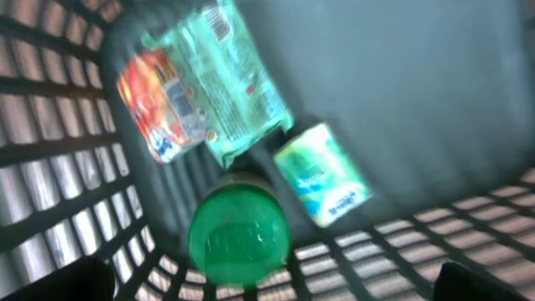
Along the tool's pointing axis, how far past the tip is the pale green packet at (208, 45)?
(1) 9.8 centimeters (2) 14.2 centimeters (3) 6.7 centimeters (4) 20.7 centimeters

(4) 20.7 centimeters

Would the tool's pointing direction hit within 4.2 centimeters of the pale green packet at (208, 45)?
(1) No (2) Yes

(1) No

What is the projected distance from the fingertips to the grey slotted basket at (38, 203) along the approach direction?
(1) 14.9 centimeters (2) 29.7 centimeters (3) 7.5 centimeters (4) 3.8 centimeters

(3) 7.5 centimeters

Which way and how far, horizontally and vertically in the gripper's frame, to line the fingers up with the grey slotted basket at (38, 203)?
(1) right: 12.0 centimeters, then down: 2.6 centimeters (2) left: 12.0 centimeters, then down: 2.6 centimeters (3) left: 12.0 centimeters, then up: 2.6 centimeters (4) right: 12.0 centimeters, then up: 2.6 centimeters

(2) left: 12.0 centimeters, then down: 2.6 centimeters

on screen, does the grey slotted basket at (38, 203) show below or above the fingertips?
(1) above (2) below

(1) above

